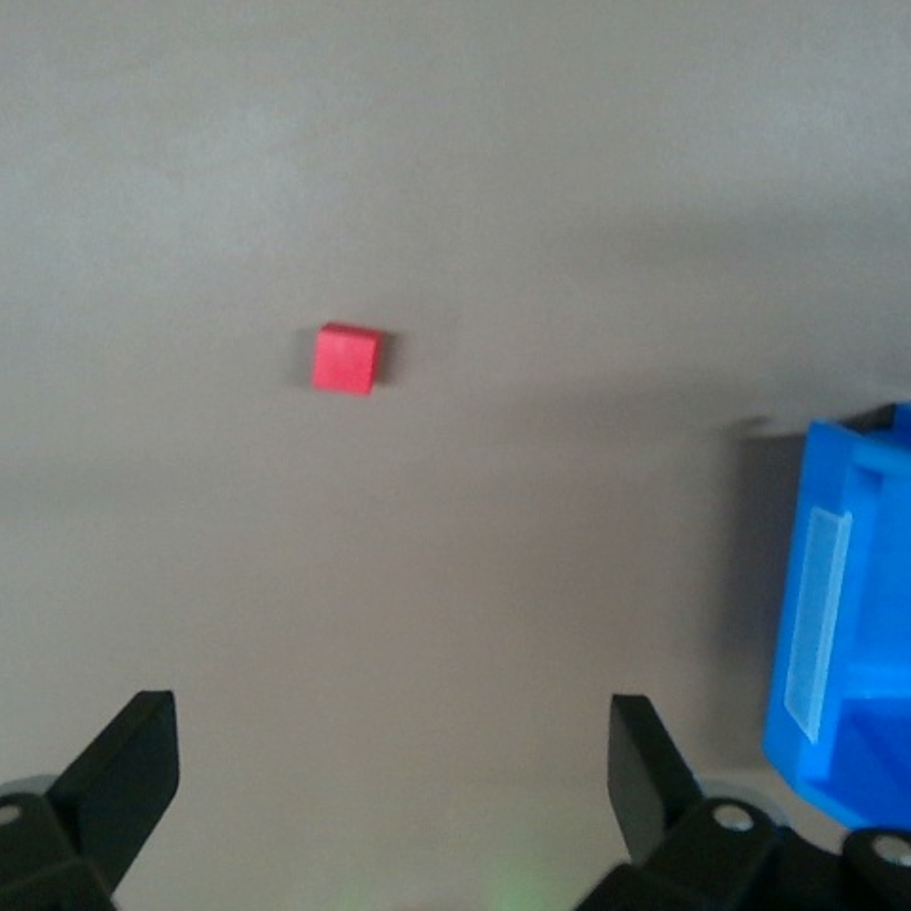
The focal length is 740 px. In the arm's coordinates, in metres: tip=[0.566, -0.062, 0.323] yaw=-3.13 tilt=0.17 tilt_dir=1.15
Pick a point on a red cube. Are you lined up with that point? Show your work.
Red cube: pixel (344, 359)
Going straight down, the gripper lands at: (459, 444)
Error right in the image ≈ -0.063 m
Error up in the image ≈ 0.058 m
Image right, in the arm's axes = (cos(yaw), sin(yaw)) = (cos(-3.13), sin(-3.13)) = (-1.000, -0.012)
Image up, in the arm's axes = (-sin(yaw), cos(yaw)) = (0.012, -1.000)
Move = error right · image right + error up · image up = -0.063 · (-1.000, -0.012) + 0.058 · (0.012, -1.000) = (0.064, -0.057) m
Target = tip + move = (0.566, -0.062) + (0.064, -0.057) = (0.630, -0.119) m
Length of the move = √(0.064² + (-0.057)²) = 0.086 m
Lined up (within 0.02 m)? 0.086 ≥ 0.02, so no
